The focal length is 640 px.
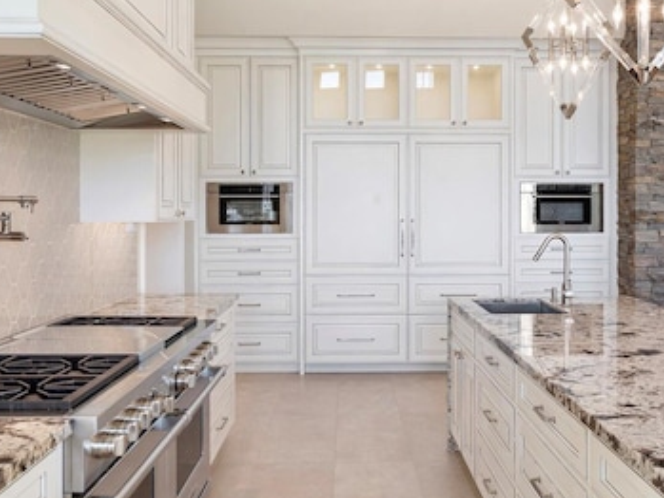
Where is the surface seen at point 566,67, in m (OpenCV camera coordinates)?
(1.19, -0.92, 3.12)

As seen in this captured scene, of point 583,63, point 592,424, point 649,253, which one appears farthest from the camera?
point 649,253

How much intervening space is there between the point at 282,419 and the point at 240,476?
2.84ft

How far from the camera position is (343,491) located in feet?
10.1

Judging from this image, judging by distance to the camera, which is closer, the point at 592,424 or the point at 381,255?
the point at 592,424

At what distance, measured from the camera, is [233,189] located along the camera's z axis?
519cm

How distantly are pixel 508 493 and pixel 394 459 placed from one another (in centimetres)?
129

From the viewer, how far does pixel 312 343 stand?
5.23 m

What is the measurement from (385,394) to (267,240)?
152 cm

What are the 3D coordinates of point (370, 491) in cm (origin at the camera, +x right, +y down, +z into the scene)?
(18, 112, 307)

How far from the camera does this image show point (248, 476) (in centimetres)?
329

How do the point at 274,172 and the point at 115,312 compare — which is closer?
the point at 115,312

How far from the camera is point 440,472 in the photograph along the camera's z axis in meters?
3.25

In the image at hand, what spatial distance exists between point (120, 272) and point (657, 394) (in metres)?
2.83

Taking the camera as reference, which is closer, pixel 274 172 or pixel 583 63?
pixel 583 63

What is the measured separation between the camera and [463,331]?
9.98 ft

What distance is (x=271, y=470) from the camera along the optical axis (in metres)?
3.35

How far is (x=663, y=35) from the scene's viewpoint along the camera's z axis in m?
4.66

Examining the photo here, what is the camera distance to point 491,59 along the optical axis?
16.4ft

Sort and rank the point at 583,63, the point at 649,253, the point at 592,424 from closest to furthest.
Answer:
1. the point at 592,424
2. the point at 583,63
3. the point at 649,253

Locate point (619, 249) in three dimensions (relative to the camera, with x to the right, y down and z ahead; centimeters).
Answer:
(229, 0, 498)

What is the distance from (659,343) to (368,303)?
125 inches

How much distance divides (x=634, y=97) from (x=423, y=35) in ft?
5.52
